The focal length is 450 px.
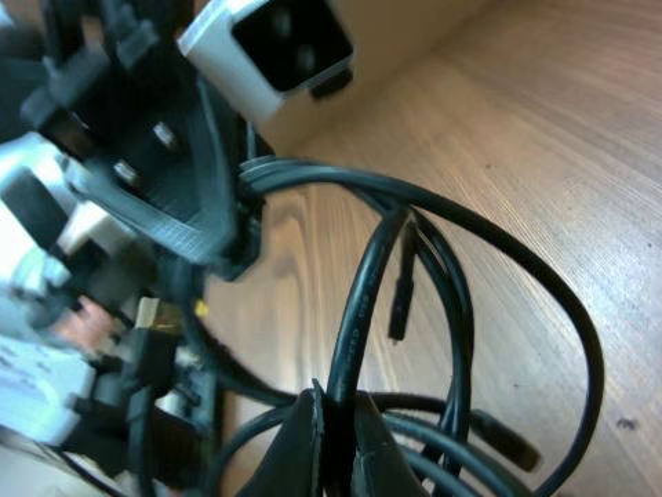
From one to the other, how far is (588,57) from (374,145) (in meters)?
0.296

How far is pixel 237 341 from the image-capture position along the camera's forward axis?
0.596m

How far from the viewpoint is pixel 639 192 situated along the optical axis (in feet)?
1.206

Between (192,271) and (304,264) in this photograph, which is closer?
(192,271)

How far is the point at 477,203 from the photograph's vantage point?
0.475 metres

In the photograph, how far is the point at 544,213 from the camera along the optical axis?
16.33 inches

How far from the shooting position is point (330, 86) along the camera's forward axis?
207 mm

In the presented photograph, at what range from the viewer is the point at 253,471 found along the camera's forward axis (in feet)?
1.457

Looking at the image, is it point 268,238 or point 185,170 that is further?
point 268,238

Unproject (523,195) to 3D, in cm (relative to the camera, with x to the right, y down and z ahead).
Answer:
(19.2, -5.3, 44.3)

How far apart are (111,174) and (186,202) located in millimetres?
40

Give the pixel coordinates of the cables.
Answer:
(360, 311)

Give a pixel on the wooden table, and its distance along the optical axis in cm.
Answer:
(618, 153), 40.3 cm

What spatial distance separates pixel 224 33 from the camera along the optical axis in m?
0.181

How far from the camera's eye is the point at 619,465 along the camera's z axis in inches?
10.54

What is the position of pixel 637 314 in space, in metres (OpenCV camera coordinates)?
(0.219, 0.047, 0.313)

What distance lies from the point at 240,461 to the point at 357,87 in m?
0.632

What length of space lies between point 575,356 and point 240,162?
11.32 inches

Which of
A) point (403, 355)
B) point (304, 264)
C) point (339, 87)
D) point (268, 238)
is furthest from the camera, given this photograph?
point (268, 238)
